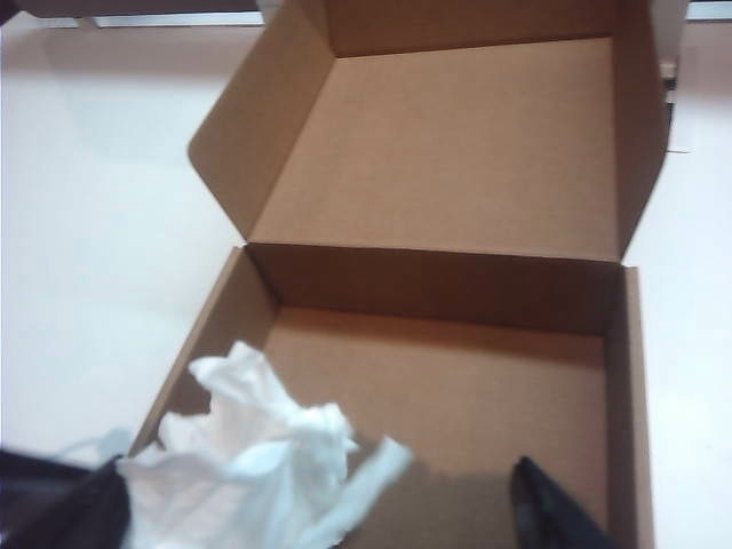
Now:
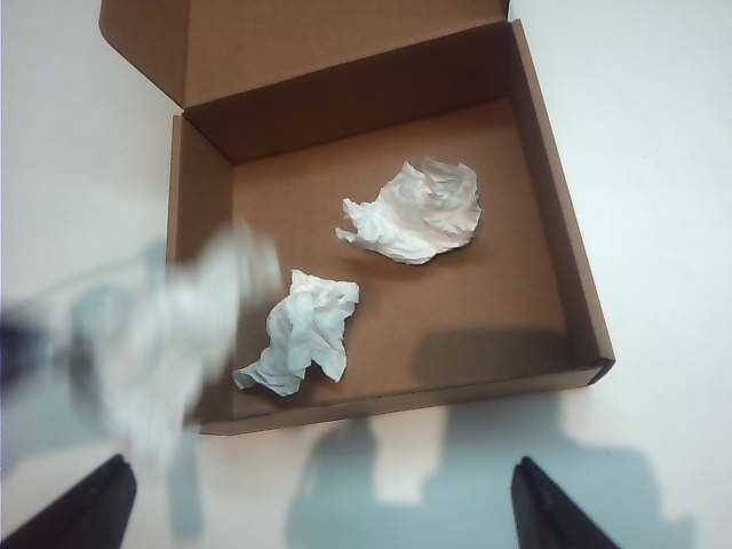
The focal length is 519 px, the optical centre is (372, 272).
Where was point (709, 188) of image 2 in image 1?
out of view
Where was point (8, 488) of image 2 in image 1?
out of view
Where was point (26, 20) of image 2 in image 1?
[7, 213]
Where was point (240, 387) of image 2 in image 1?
out of view
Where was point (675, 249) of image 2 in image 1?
out of view
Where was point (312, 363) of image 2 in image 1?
out of view
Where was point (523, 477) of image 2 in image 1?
on the gripper
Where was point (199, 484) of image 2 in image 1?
out of view
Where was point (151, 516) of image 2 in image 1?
out of view
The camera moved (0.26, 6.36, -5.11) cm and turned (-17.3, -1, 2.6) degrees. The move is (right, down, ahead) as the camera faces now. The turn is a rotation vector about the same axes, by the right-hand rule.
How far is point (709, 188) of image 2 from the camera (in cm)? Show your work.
In image 1: out of view, so can't triangulate
Depth ≈ 27.5 cm
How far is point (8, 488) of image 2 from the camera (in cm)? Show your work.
In image 1: out of view, so can't triangulate
Depth ≈ 33.0 cm
